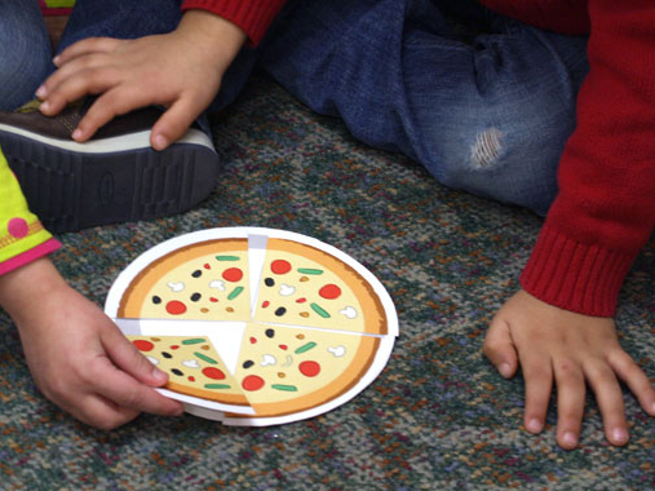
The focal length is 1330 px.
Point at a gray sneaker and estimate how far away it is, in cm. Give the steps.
Location: (103, 168)
Edges: (5, 155), (215, 181)
Span in pixels = √((215 − 5)² + (181 − 155)²) = 212 px
Physical span ≈ 15.9 cm
Depth = focal length × physical span / span in pixels = 1330 × 15.9 / 212 = 99.8 cm
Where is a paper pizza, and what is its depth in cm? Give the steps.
Location: (256, 323)
Edges: (106, 302), (393, 344)
Span in pixels = √((393 − 106)² + (344 − 302)²) = 290 px
Physical span ≈ 20.8 cm
Depth = focal length × physical span / span in pixels = 1330 × 20.8 / 290 = 95.4 cm
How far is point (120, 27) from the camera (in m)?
1.104
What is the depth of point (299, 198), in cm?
106.9
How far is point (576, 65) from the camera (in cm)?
106.5
